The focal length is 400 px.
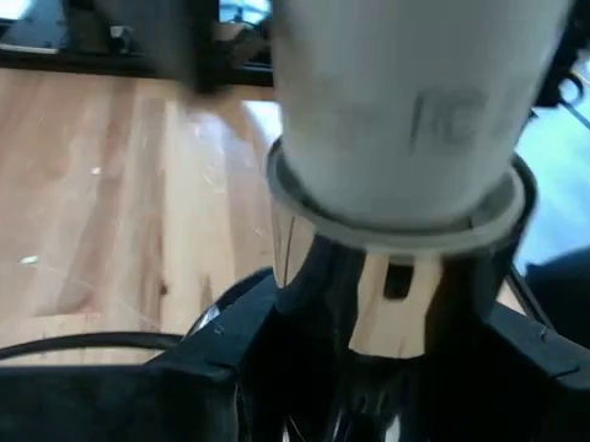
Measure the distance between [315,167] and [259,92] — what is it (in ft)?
1.516

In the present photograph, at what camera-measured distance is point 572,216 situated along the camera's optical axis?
138.4cm

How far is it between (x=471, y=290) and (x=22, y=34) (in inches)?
21.80

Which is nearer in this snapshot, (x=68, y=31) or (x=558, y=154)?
(x=68, y=31)

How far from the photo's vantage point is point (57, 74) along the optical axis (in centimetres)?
45.3

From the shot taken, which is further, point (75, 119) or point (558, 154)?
point (558, 154)

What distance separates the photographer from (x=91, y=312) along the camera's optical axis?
26.8 cm

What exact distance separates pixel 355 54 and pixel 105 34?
19.63 inches

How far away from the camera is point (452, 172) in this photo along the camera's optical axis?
0.186ft

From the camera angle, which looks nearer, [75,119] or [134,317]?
[134,317]

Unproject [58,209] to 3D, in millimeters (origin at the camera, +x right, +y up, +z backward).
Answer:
(-186, 9, -323)

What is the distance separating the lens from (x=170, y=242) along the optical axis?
31.7 centimetres

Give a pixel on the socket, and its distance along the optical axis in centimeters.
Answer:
(392, 306), 6.4 centimeters

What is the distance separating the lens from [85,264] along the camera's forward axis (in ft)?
0.958

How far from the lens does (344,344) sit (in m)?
0.070

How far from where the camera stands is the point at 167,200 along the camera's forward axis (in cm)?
34.7

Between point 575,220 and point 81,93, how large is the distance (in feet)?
5.137

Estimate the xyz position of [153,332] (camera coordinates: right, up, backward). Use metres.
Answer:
(-0.093, -0.073, -0.265)
